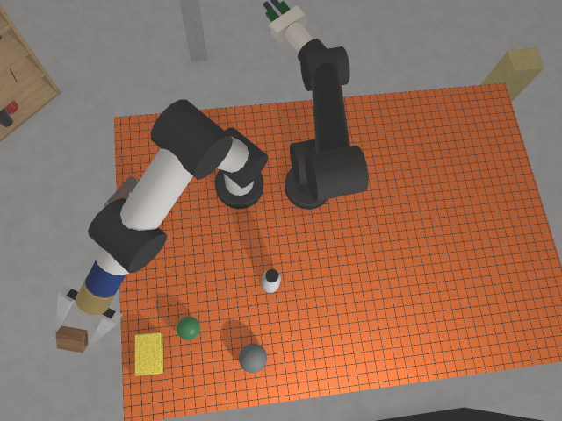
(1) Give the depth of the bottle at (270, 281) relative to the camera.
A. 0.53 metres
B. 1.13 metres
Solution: B. 1.13 metres
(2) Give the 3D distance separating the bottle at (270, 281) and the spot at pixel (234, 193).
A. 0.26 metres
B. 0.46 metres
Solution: A. 0.26 metres
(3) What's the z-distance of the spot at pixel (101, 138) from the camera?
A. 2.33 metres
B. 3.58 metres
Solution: A. 2.33 metres
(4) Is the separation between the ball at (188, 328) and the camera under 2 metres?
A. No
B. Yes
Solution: B. Yes
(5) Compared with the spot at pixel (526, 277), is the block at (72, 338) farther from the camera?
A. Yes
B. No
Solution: B. No
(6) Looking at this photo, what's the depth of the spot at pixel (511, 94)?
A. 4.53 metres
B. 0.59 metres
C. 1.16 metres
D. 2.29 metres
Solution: D. 2.29 metres
